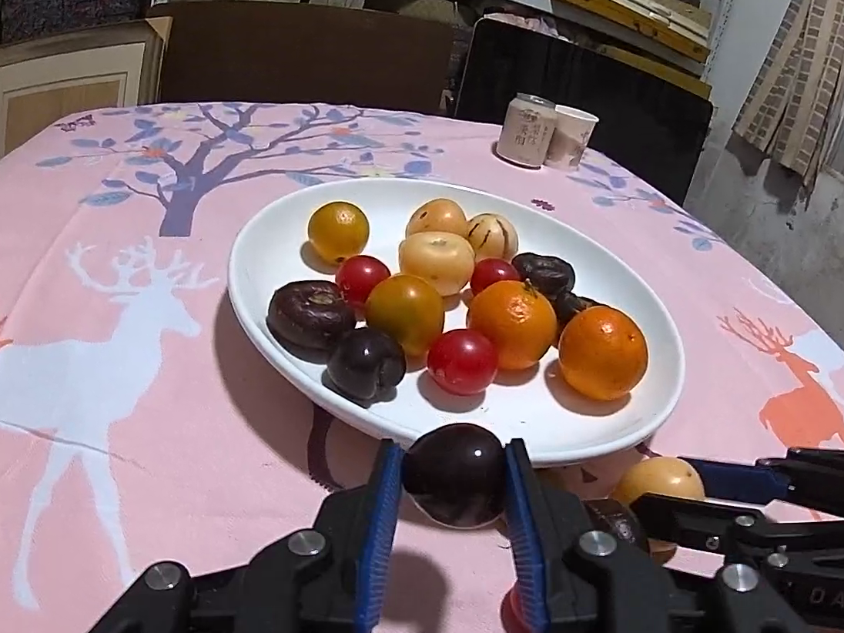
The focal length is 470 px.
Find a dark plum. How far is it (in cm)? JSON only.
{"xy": [454, 473], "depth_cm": 11.6}
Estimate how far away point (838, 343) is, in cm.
114.9
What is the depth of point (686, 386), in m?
0.287
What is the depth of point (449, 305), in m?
0.277
